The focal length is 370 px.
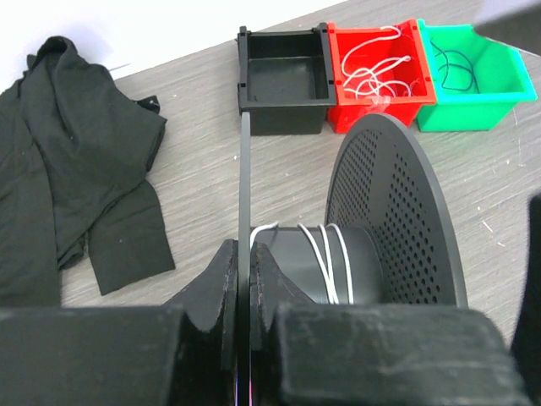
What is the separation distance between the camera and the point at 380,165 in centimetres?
17.4

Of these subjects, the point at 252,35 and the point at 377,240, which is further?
the point at 252,35

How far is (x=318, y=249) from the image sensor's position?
174 mm

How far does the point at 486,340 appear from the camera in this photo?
0.03 meters

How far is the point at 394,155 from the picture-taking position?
0.16 metres

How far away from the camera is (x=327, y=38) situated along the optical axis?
1.630 feet

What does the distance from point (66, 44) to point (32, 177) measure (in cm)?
17.5

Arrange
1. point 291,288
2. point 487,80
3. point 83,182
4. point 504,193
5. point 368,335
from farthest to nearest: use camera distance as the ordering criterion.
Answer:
1. point 487,80
2. point 504,193
3. point 83,182
4. point 291,288
5. point 368,335

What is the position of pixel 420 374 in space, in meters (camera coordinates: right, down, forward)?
(0.013, 0.014, 0.031)

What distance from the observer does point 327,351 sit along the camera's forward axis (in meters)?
0.03

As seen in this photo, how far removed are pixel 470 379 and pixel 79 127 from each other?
19.50 inches

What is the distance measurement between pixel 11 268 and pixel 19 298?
41 mm

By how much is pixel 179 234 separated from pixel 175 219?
0.88 inches

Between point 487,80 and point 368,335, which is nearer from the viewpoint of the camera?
point 368,335

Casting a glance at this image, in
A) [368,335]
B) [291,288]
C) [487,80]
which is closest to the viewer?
[368,335]

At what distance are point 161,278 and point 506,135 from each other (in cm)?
51.3

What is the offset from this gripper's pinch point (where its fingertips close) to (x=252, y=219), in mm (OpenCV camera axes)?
(-13, 3, 327)

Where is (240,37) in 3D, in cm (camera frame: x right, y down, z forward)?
(-4.2, -22.6, 49.8)

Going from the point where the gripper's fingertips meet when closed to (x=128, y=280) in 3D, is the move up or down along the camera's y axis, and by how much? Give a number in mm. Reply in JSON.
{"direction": "down", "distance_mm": 74}

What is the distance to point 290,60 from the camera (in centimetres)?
58.3

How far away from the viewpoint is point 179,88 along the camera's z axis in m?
0.56

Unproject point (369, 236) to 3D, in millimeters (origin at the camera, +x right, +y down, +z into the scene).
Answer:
(48, 16, 182)

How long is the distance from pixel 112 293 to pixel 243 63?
33.8 cm

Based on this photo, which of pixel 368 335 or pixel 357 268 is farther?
pixel 357 268

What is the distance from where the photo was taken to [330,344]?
0.03 metres

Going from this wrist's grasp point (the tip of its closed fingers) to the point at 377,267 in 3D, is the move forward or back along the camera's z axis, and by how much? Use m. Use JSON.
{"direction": "forward", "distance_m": 0.021}

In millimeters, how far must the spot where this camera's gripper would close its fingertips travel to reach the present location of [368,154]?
83
